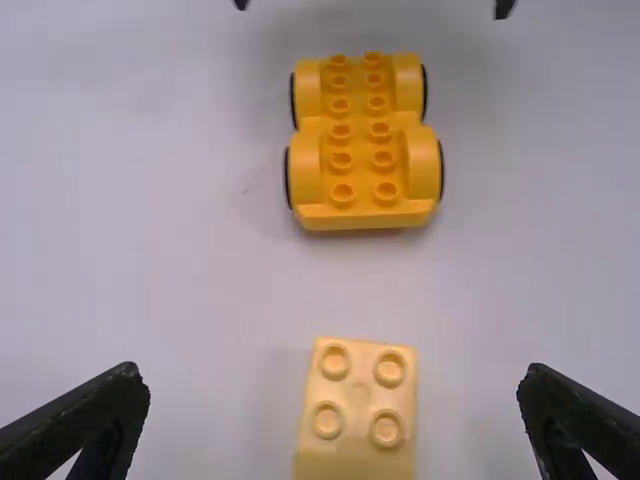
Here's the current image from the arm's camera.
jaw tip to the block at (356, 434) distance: 0.021 metres
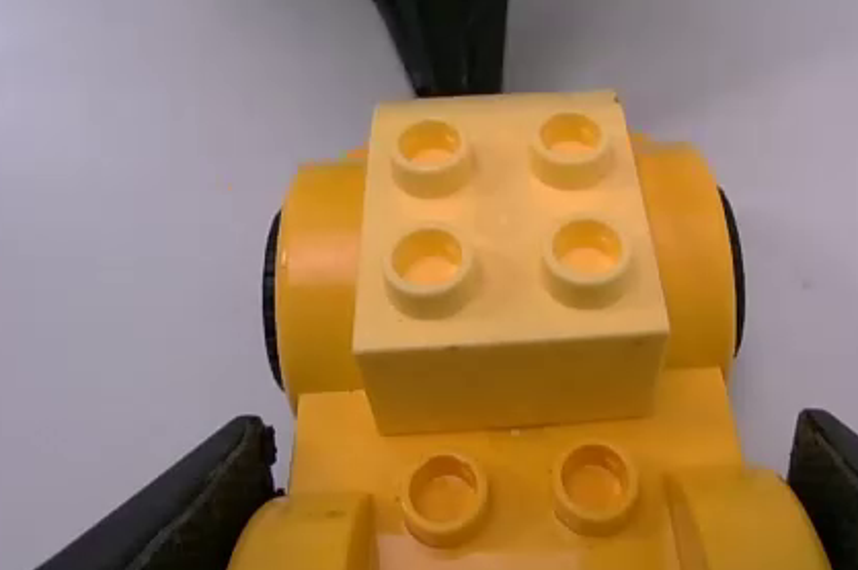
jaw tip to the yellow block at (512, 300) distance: 0.025 metres
